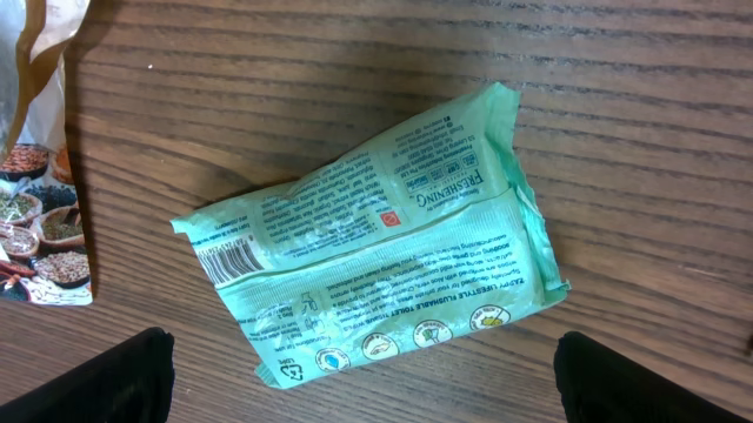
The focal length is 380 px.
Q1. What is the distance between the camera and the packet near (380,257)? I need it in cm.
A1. 12.2 centimeters

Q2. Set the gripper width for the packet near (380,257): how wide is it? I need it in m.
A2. 0.068 meters

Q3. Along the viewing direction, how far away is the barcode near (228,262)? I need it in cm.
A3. 13.1 centimeters

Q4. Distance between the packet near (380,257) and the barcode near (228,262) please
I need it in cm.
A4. 5.3 centimeters

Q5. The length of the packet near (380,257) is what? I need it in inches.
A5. 4.4 inches

